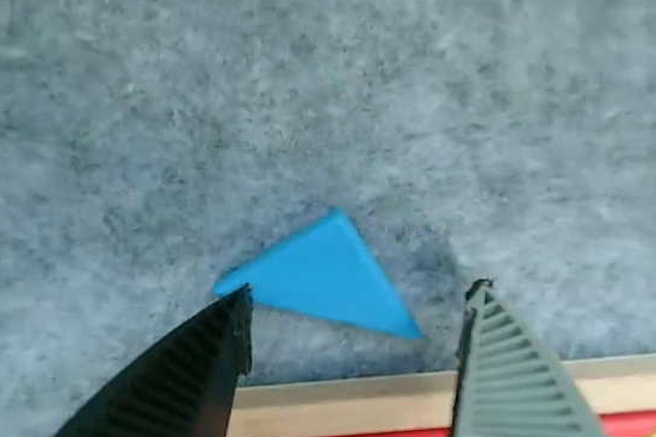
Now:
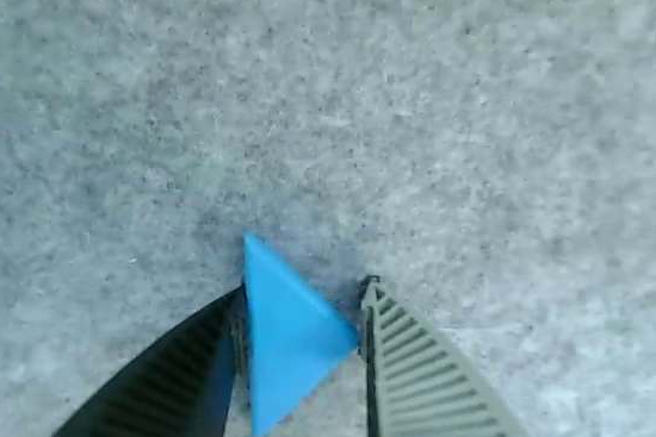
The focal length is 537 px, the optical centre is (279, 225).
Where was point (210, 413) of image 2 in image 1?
on the gripper
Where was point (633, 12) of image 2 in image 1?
out of view
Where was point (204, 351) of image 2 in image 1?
on the gripper
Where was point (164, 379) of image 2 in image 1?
on the gripper
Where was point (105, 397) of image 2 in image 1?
on the gripper
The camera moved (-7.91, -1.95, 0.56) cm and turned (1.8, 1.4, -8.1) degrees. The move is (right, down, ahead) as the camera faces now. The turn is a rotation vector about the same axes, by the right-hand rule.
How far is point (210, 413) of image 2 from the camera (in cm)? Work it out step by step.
In image 1: it moves with the camera, so can't triangulate
Estimated depth: about 10.1 cm
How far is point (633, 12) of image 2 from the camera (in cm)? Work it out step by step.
In image 1: out of view, so can't triangulate
Estimated depth: about 11.8 cm
